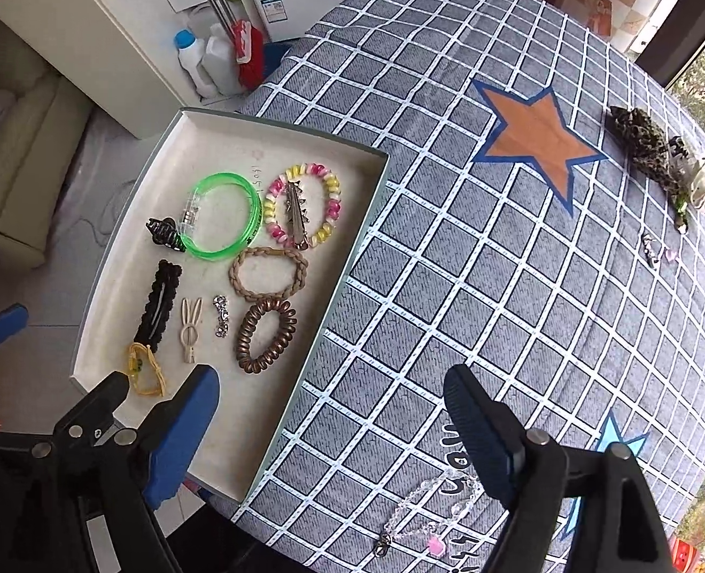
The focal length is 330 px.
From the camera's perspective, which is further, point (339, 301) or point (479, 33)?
point (479, 33)

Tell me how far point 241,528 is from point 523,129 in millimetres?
468

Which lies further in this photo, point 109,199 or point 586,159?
point 109,199

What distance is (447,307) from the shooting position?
9.84 inches

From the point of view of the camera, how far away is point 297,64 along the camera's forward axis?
0.28 meters

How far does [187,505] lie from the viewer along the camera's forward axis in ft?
2.50

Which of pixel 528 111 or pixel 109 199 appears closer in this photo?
pixel 528 111

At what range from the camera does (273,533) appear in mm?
229

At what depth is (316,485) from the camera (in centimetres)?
23.5

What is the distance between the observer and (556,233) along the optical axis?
0.824 feet

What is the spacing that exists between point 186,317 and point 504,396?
10.80 inches

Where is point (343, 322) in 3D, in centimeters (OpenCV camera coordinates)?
(-0.7, 2.8, 25.4)

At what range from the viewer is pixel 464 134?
26.9 centimetres

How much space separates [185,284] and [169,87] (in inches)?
34.43

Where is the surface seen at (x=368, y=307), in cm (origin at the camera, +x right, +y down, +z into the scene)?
(1.2, 1.6, 25.3)

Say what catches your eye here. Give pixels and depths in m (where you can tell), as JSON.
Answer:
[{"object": "tablecloth", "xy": [499, 265], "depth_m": 0.251}, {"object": "pink charm", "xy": [436, 547], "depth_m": 0.218}, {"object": "leopard scrunchie", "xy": [644, 137]}]

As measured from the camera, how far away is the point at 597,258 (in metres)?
0.24

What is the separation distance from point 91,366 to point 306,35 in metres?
0.43
